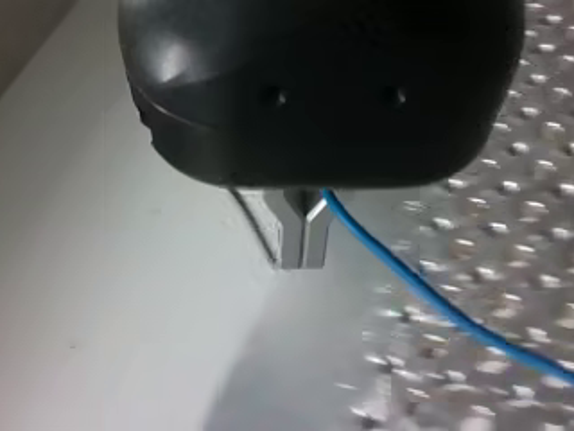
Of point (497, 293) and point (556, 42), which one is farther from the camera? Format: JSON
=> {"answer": "point (556, 42)"}
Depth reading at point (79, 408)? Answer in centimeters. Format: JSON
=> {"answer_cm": 23.5}
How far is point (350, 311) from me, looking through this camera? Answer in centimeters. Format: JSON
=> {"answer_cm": 20.9}
